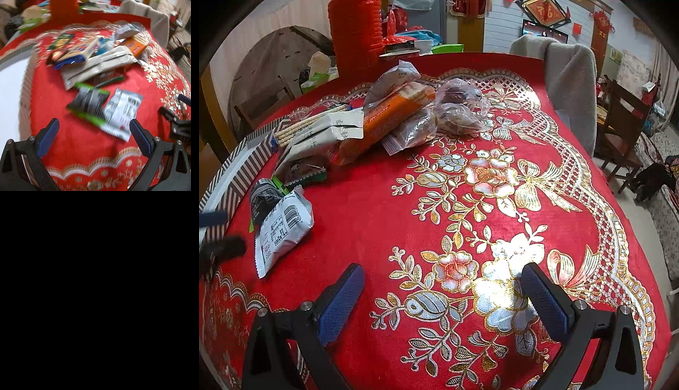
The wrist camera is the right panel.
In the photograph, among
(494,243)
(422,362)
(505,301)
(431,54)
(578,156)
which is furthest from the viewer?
(431,54)

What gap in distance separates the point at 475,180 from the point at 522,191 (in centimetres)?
4.4

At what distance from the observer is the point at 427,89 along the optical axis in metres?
0.146

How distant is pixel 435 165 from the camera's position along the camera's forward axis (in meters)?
0.171

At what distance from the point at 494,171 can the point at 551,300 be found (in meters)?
0.127

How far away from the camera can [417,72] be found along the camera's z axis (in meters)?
0.159

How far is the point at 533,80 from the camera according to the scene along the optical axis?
0.271 metres

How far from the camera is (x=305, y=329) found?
1.87 inches

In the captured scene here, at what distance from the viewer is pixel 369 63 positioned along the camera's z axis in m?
0.294

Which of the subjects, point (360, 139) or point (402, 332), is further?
point (360, 139)

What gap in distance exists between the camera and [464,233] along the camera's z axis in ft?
0.426

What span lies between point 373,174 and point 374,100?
9.6 centimetres

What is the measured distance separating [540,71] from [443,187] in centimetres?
35.1

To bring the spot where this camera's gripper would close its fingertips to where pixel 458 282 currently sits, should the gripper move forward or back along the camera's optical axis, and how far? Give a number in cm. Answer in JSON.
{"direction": "back", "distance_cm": 2.0}

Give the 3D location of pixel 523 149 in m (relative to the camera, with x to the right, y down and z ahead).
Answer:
(0.095, -0.074, 0.188)

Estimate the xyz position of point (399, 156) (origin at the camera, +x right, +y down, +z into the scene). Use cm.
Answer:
(-4.1, -5.8, 18.1)

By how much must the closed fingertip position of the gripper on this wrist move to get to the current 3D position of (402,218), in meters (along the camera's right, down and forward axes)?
(-0.030, -0.032, 0.008)

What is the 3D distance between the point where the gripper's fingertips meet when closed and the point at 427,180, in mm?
72

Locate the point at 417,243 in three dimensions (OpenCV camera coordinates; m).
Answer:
(-0.016, 0.020, 0.126)

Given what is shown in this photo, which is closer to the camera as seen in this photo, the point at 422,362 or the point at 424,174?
the point at 422,362

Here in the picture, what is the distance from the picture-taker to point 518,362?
7.6 cm

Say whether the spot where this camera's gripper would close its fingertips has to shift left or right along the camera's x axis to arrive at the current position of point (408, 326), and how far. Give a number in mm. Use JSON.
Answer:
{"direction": "left", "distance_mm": 20}

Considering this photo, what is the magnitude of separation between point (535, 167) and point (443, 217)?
0.373 feet

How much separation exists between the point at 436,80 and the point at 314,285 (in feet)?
1.234

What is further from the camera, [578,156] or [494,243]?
[578,156]

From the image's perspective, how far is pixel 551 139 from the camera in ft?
0.678

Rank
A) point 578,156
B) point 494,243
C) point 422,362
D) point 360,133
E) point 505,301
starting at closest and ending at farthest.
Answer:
point 422,362, point 505,301, point 494,243, point 360,133, point 578,156
